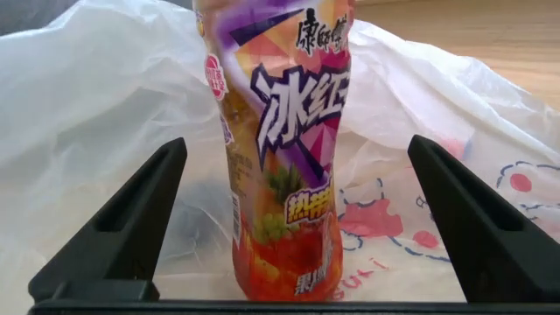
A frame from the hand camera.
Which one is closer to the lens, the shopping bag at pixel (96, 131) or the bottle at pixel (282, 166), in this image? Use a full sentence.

The nearer to the camera, of the shopping bag at pixel (96, 131) and the bottle at pixel (282, 166), is the bottle.

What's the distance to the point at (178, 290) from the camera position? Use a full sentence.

From where the picture was taken, the point at (178, 290) is about 16.6 centimetres away.

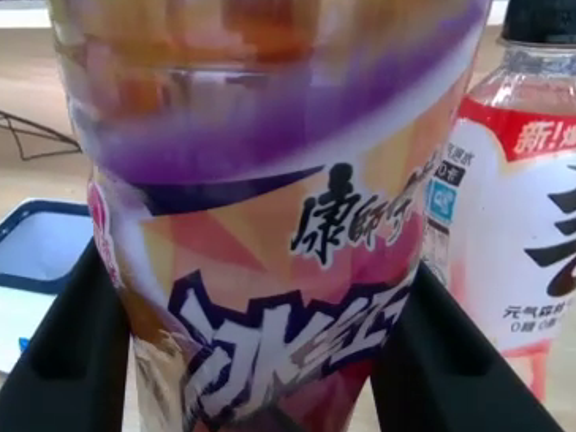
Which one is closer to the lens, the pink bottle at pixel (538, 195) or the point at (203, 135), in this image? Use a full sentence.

The nearer to the camera, of the pink bottle at pixel (538, 195) and the point at (203, 135), is the point at (203, 135).

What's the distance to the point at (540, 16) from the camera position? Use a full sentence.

From where the picture was taken, the point at (540, 16) is about 18.0 centimetres away.

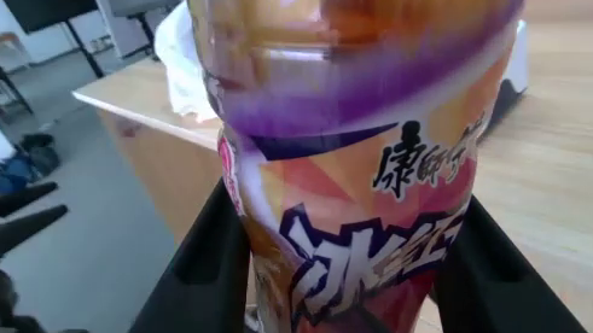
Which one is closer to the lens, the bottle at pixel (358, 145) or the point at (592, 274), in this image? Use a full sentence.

The nearer to the camera, of the bottle at pixel (358, 145) and the point at (592, 274), is the bottle at pixel (358, 145).

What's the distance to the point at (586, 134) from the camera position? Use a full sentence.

From where the picture was taken, the point at (586, 134) is about 30.3 centimetres away.

